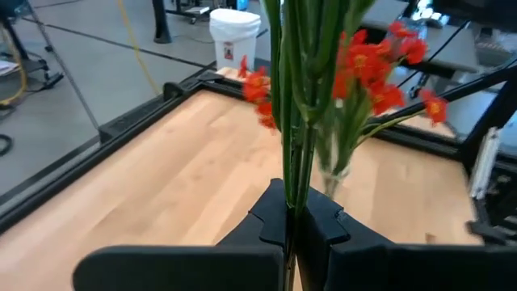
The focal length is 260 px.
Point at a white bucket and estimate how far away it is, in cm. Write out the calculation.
Position in the image: (234, 24)
Edges: (213, 38), (255, 39)
Size in the image = √((255 − 213)² + (39 − 38)²) = 42 px
Real size ≈ 40.4 cm
Depth = focal length × real size / size in the image = 260 × 40.4 / 42 = 250.1 cm
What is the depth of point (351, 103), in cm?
31.1
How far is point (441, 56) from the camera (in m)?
1.079
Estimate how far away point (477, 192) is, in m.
0.555
